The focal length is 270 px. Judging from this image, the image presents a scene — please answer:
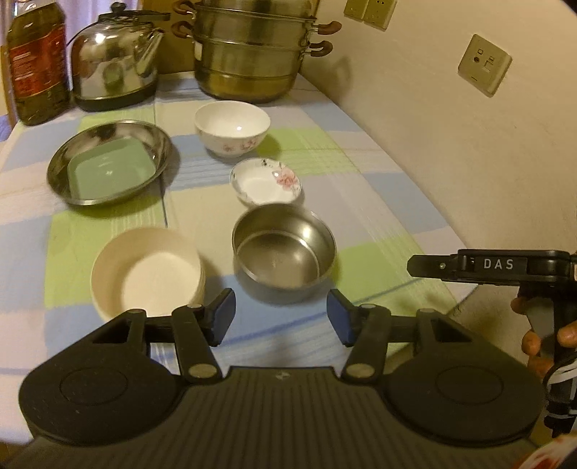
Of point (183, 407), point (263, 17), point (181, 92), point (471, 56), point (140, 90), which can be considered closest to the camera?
point (183, 407)

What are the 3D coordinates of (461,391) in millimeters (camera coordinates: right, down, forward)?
(42, 38, 44)

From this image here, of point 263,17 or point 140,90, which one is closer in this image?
point 263,17

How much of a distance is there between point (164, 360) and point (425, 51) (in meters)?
0.65

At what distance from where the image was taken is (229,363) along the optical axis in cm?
23.7

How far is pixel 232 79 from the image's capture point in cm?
50.2

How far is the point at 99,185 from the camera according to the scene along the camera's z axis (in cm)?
33.2

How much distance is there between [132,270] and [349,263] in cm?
27.1

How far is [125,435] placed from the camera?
34 millimetres

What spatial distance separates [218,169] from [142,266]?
0.643 ft

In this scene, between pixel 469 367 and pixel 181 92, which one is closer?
pixel 469 367

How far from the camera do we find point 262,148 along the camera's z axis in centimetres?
46.5

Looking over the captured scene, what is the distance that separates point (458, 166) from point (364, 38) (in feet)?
1.30

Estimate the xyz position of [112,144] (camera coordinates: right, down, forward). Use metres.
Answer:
(-0.296, -0.149, 0.383)

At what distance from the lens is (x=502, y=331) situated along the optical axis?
13.07 inches

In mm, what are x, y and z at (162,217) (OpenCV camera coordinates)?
(-159, -17, 330)

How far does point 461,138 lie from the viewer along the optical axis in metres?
0.39

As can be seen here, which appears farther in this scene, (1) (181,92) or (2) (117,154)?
(1) (181,92)

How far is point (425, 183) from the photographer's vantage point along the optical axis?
19.40 inches

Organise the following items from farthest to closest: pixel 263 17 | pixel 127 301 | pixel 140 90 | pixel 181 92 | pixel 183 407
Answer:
1. pixel 181 92
2. pixel 140 90
3. pixel 263 17
4. pixel 127 301
5. pixel 183 407

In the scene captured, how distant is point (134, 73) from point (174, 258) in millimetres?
443

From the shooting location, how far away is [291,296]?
0.27 meters

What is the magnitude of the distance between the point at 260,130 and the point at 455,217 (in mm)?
395
